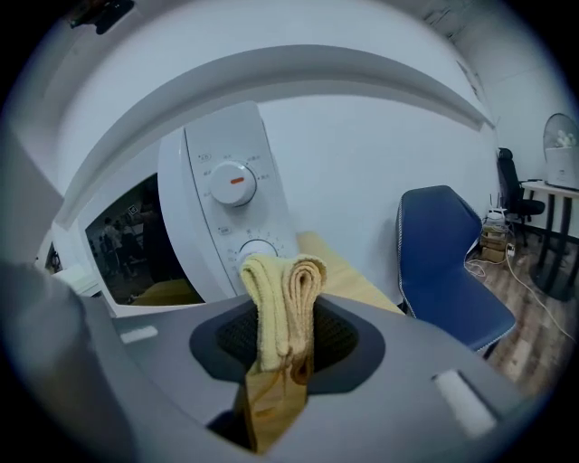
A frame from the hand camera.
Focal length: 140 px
Q: Distance from camera: which is greater, the folded yellow cloth at x=276, y=281 or point x=403, y=290?
A: Point x=403, y=290.
Q: What's the range from the camera to point x=381, y=260 in metres?
A: Approx. 0.63 m.
Q: What depth would a depth sensor at the camera report for point x=346, y=222 in metres?
A: Approx. 0.58 m.
Q: ok so point x=365, y=249 and point x=259, y=161, which one is further away from the camera in this shot
A: Point x=365, y=249.
Q: Measured from the camera, is point x=401, y=200 farther than point x=310, y=310? Yes or no?
A: Yes.
Q: Measure the folded yellow cloth at x=276, y=281 to point x=259, y=161, straight line. (Unit: metres)
A: Approx. 0.10 m.
